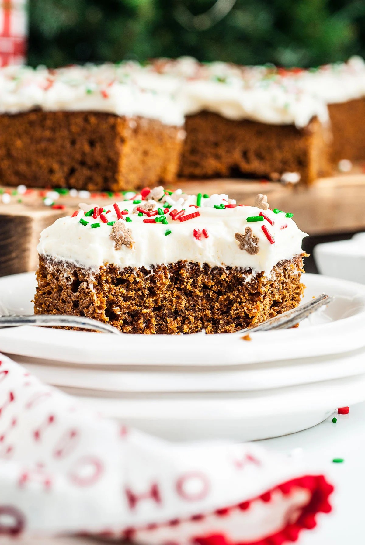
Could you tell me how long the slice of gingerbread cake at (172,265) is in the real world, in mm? About 75 mm.
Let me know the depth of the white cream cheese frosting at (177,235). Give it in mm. About 286 mm.
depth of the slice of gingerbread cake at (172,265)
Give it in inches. About 11.4 in.
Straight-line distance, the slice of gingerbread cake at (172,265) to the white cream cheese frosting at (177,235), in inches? About 0.4 in.
